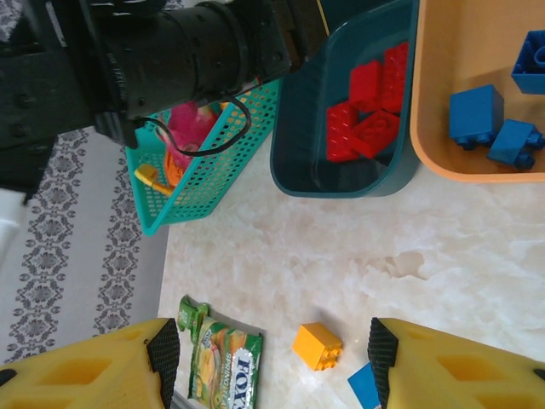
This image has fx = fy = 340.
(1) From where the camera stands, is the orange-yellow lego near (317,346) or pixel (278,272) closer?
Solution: The orange-yellow lego near (317,346) is the nearer one.
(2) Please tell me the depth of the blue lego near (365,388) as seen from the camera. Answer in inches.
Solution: About 12.0in from the camera.
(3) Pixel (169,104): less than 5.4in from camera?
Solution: No
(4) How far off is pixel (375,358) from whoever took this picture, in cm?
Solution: The camera is 8.9cm from pixel (375,358).
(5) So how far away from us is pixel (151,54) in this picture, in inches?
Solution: 7.0in, roughly.
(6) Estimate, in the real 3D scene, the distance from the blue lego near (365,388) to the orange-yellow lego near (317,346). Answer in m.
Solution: About 0.063m.
